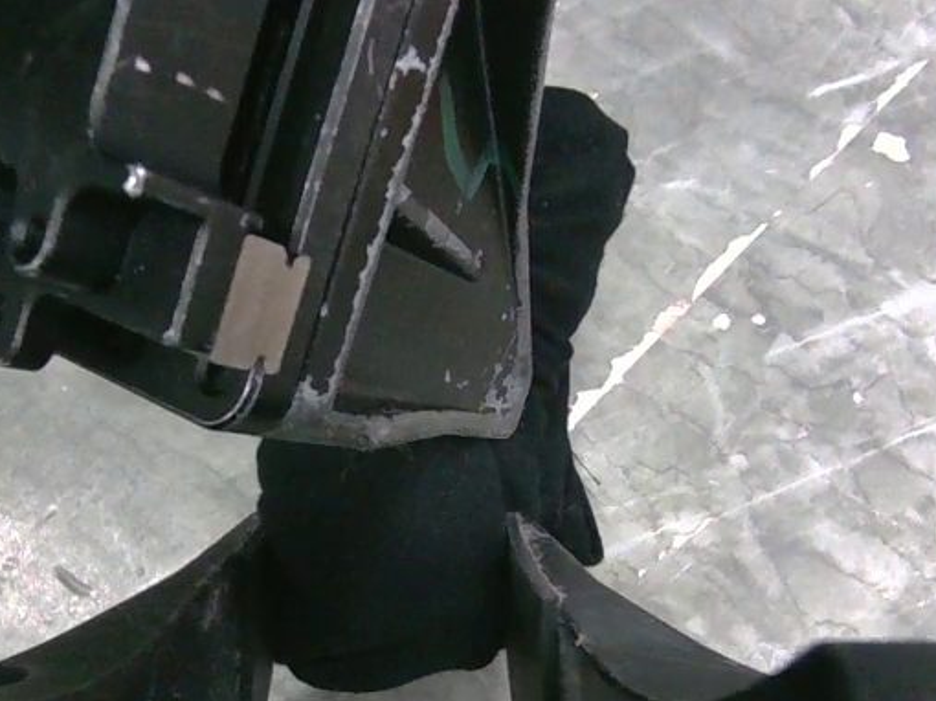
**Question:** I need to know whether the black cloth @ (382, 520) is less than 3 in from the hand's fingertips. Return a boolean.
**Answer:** True

